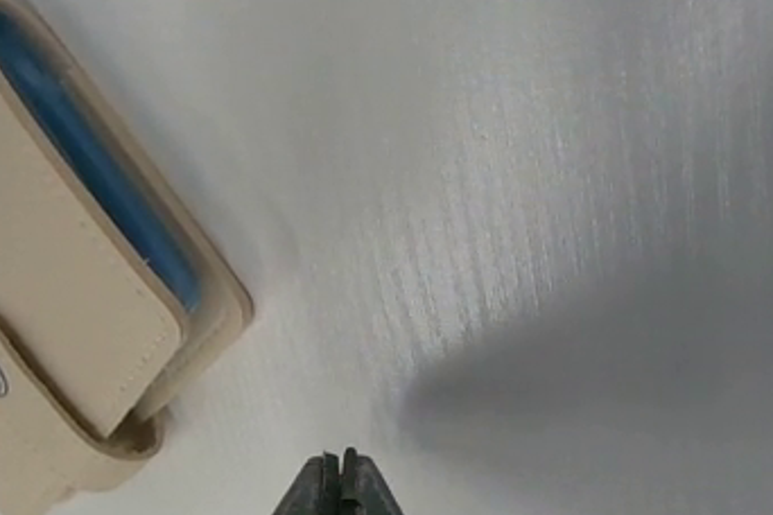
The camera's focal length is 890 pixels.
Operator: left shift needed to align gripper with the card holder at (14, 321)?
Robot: Yes.
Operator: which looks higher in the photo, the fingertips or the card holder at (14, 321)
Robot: The card holder at (14, 321).
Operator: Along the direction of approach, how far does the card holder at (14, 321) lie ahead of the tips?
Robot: Roughly 0.035 metres.
